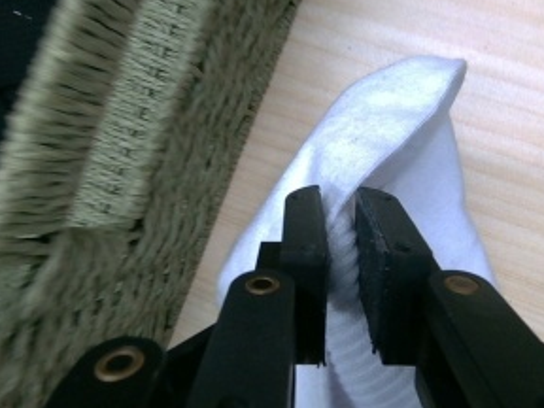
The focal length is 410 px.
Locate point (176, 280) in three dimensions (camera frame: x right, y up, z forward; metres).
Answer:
(-0.041, -0.033, 0.182)

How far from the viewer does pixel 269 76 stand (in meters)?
0.190

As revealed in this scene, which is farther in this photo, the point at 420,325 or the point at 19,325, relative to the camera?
the point at 19,325

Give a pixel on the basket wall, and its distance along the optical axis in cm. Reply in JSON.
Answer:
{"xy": [127, 148], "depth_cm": 11.4}

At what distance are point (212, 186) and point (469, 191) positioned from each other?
0.364ft

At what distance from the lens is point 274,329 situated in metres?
0.062

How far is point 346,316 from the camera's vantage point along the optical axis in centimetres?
10.1

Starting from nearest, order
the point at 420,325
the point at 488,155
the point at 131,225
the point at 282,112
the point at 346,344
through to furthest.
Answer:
the point at 420,325, the point at 346,344, the point at 131,225, the point at 488,155, the point at 282,112

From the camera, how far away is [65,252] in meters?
0.107

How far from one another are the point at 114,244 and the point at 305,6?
0.452 ft

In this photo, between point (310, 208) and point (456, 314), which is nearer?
point (456, 314)

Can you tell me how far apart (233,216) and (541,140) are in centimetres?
14.0

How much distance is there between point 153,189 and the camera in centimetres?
13.6

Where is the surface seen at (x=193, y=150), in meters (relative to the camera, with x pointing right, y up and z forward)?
(-0.028, 0.019, 0.150)

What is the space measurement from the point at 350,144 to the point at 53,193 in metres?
0.082

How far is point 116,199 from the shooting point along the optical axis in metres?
0.119

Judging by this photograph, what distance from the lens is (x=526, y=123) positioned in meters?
0.167

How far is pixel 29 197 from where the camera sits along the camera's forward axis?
0.295 ft
